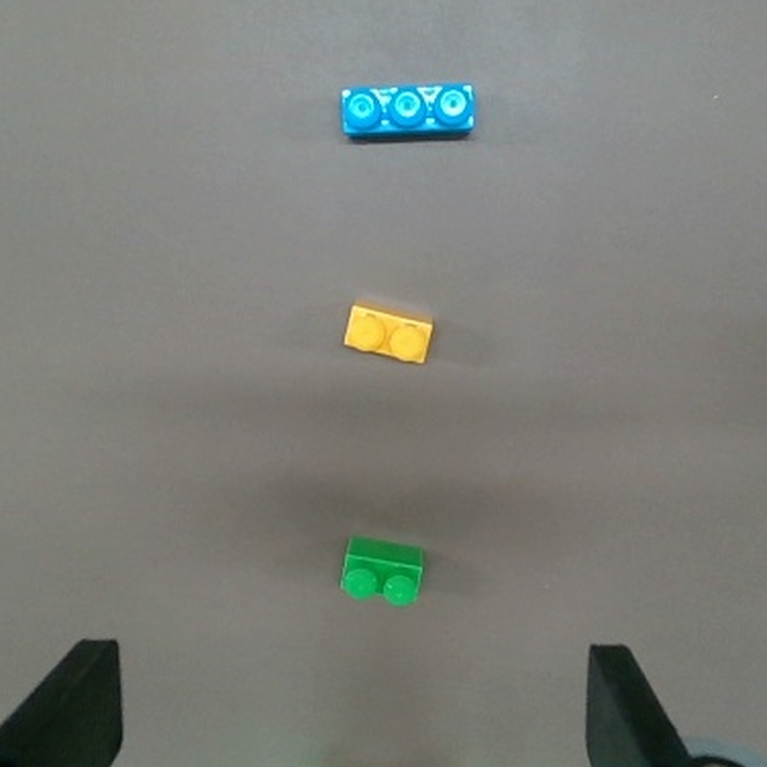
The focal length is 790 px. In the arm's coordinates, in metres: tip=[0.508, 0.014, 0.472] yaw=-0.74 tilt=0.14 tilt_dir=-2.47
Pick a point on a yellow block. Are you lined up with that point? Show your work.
Yellow block: at (376, 331)
Where the gripper would land: (408, 303)
Error right in the picture ≈ -0.023 m
Error up in the picture ≈ -0.016 m
Picture right, in the arm's axes = (cos(yaw), sin(yaw)) = (cos(-0.74), sin(-0.74)) = (0.738, -0.674)
Picture up, in the arm's axes = (-sin(yaw), cos(yaw)) = (0.674, 0.738)
Move = error right * picture right + error up * picture up = -0.023 * (0.738, -0.674) + (-0.016) * (0.674, 0.738) = (-0.028, 0.004) m
New position = tip + move = (0.508, 0.014) + (-0.028, 0.004) = (0.480, 0.018) m
Distance to move = sqrt((-0.028)^2 + 0.004^2) = 0.028 m
Lined up (within 0.02 m)? 0.028 >= 0.02, so no
